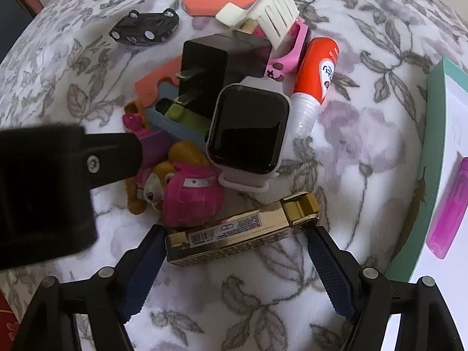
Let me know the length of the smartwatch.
5.4 cm
